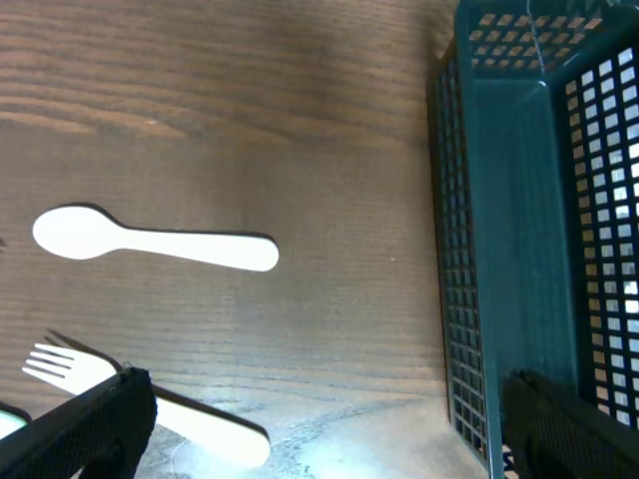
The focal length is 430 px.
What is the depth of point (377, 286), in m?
0.309
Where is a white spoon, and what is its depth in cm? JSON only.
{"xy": [76, 233], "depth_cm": 28.5}
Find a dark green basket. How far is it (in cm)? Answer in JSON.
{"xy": [567, 306], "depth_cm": 32.2}
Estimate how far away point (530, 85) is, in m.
0.334
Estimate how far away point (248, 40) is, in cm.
31.3
